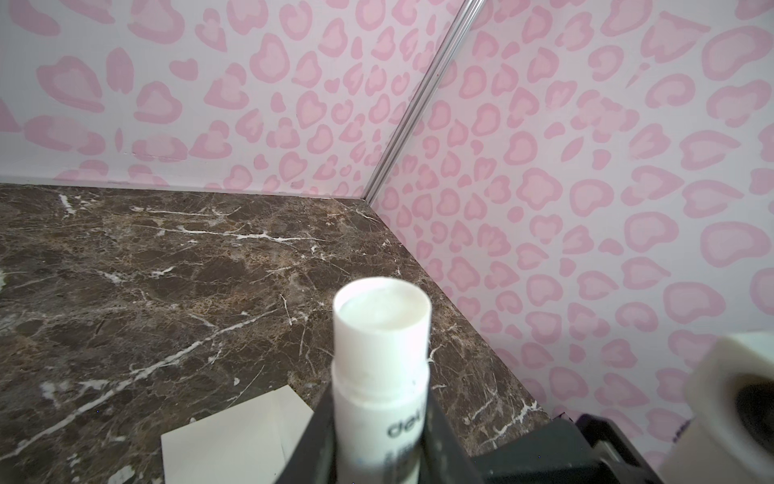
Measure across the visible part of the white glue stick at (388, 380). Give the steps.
Actual size: about 2.3 cm
Edges: (332, 379), (428, 382)
Apparent size = sqrt((428 - 332)^2 + (382 - 379)^2) = 96 px
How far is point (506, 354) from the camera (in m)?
0.670
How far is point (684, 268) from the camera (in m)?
0.475
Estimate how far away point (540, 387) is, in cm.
62.6
